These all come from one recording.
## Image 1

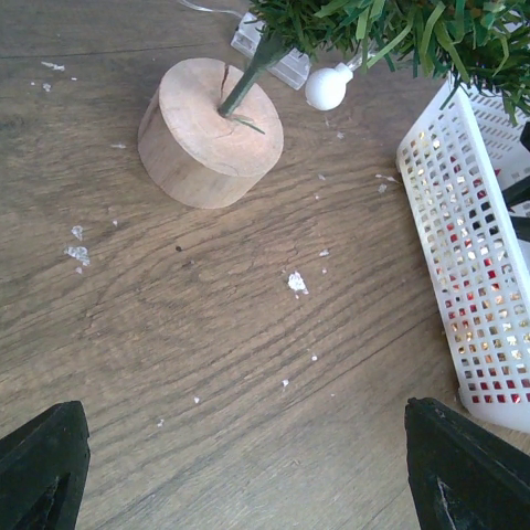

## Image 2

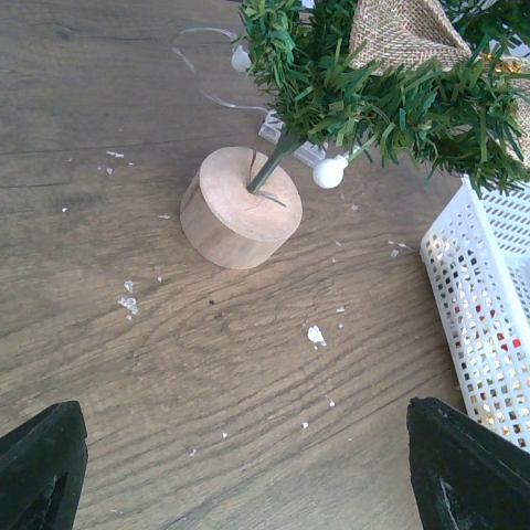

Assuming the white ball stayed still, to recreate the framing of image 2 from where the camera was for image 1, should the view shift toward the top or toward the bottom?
toward the top

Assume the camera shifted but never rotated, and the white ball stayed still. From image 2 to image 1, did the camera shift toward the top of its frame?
no

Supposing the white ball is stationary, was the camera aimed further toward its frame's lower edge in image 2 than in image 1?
no

